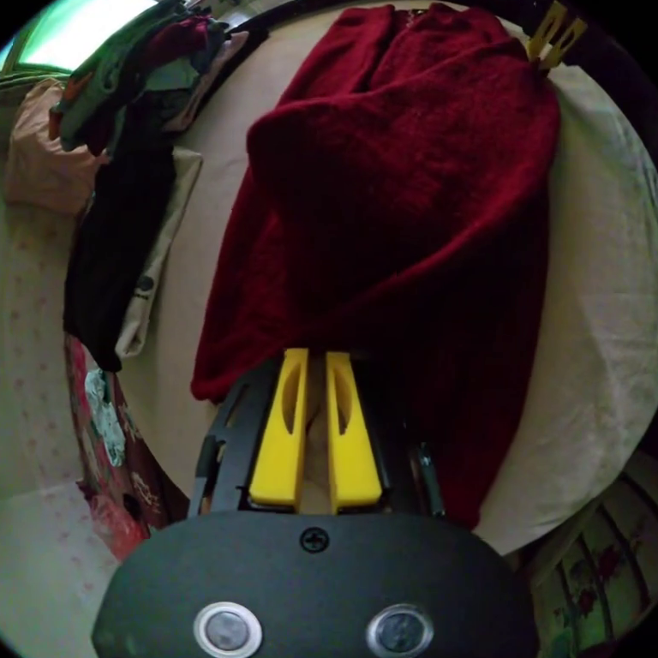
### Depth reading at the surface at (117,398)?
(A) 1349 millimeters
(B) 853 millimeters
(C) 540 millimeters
(C)

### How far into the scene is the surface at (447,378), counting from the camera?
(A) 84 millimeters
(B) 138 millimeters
(B)

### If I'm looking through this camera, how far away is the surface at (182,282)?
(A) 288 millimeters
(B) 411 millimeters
(A)

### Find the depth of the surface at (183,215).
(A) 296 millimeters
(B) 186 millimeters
(A)

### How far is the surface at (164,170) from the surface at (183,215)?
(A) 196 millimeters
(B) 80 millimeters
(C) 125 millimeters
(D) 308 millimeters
(B)

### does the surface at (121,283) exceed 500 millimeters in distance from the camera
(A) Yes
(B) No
(B)

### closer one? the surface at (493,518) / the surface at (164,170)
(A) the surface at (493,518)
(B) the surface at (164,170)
(A)

